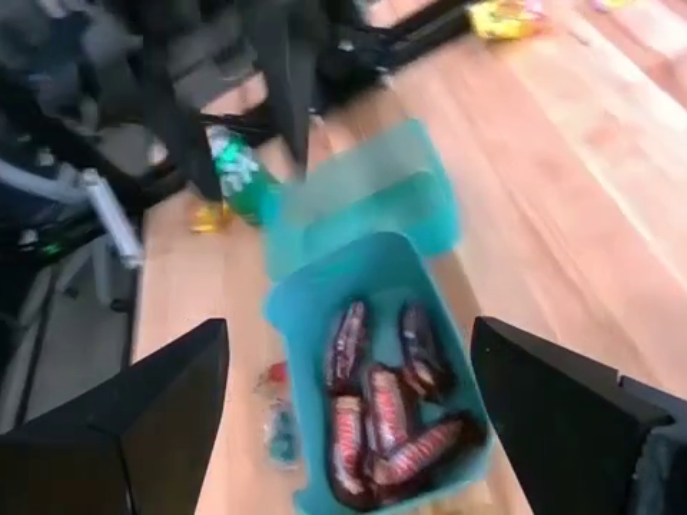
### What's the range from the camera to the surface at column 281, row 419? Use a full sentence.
In camera coordinates, the surface at column 281, row 419 has a depth of 42.7 centimeters.

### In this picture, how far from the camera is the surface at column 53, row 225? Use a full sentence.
The camera is separated from the surface at column 53, row 225 by 77.6 centimeters.

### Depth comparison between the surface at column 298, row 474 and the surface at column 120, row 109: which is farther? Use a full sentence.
Measured from the camera, the farther of the surface at column 298, row 474 and the surface at column 120, row 109 is the surface at column 298, row 474.

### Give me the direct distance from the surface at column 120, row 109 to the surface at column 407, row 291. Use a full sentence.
The surface at column 407, row 291 lies at a distance from the surface at column 120, row 109 of about 28.2 centimeters.

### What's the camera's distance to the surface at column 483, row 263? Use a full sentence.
The surface at column 483, row 263 sits 42.7 centimeters from the camera.

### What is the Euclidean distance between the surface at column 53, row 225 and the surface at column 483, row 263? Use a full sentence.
The vector from the surface at column 53, row 225 to the surface at column 483, row 263 has a length of 72.5 centimeters.

